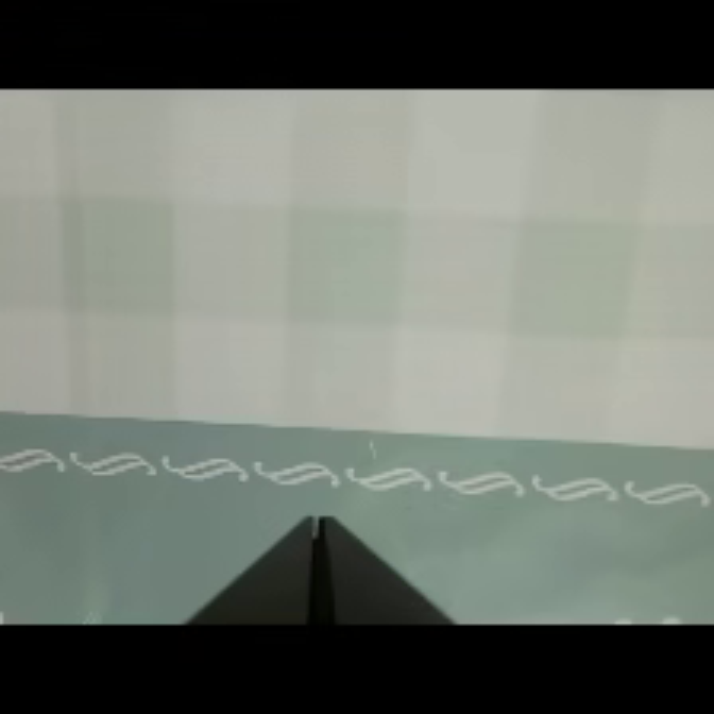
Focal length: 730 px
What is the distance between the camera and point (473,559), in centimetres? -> 29.5
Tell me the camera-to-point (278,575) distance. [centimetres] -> 15.3
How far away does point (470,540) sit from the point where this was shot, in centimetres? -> 29.3
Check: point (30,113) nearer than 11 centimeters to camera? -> Nope.
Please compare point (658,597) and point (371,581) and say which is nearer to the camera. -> point (371,581)
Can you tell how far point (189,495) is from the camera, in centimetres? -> 29.0
